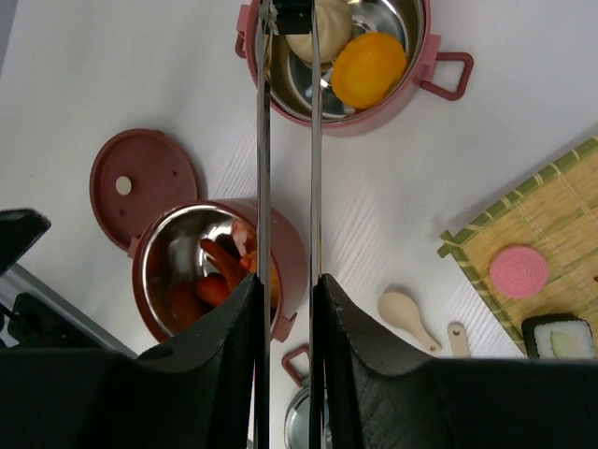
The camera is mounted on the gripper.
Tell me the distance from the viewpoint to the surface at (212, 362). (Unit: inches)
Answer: Approx. 2.5 inches
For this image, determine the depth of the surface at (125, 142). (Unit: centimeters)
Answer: Approx. 41.4 centimeters
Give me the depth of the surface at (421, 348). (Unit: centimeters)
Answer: Approx. 34.7 centimeters
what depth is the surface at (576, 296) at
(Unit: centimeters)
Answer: Approx. 30.0 centimeters
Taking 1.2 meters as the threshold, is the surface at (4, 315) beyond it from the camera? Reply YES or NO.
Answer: NO
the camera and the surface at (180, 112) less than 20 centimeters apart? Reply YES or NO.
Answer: NO
